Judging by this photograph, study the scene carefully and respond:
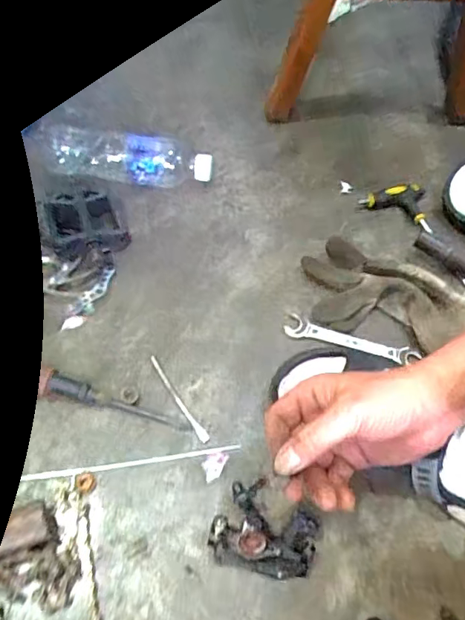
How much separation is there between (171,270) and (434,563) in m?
0.40

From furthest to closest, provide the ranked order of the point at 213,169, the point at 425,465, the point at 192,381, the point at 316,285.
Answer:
the point at 213,169 > the point at 316,285 > the point at 192,381 > the point at 425,465

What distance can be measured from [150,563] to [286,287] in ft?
1.06

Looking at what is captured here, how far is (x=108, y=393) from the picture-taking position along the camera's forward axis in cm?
46.9

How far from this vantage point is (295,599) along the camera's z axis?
0.40 meters

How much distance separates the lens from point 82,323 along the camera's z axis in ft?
1.71

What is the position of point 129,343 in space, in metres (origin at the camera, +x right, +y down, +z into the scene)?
(-0.110, 0.035, 0.513)

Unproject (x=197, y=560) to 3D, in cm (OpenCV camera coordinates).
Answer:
(-3.0, 21.4, 40.9)

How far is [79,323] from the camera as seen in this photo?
0.52m

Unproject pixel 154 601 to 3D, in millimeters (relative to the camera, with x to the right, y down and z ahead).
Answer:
(-64, 238, 391)

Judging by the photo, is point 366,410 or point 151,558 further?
point 151,558

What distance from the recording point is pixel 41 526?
39.0 cm

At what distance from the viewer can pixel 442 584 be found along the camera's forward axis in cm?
41.0

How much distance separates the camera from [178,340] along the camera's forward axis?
526 mm

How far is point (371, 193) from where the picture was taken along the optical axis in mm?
633

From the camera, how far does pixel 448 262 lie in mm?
570

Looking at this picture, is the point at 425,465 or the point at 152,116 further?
the point at 152,116

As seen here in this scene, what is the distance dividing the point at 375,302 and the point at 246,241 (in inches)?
6.76

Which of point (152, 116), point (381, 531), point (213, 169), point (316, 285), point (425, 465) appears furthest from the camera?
point (152, 116)

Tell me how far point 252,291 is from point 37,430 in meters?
0.27

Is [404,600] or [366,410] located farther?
[404,600]

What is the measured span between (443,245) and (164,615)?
0.48 m

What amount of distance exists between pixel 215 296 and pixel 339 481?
0.26 metres
